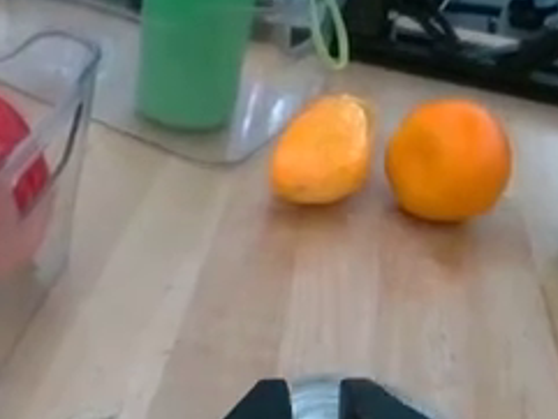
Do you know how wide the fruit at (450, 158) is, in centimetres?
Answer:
7.3 cm.
